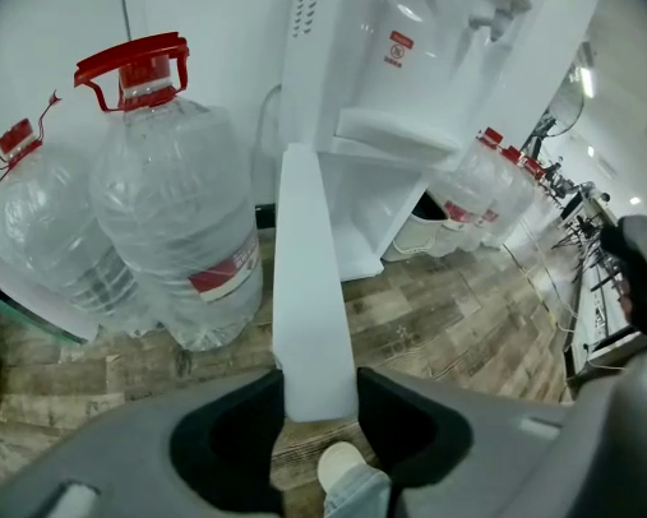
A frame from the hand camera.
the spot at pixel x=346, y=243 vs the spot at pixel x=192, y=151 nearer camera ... The spot at pixel x=192, y=151.
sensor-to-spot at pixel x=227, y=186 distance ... 24 cm.
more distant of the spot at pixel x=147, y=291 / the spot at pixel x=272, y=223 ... The spot at pixel x=272, y=223.
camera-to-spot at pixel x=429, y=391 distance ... 6 cm.
